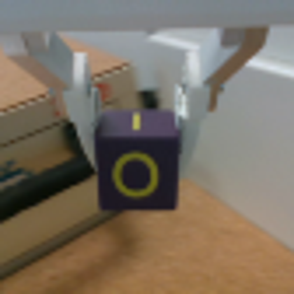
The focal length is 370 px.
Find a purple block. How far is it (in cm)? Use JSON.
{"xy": [141, 166], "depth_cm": 17.5}
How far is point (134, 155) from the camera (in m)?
0.171
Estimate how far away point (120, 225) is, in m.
0.456
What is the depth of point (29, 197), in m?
0.350
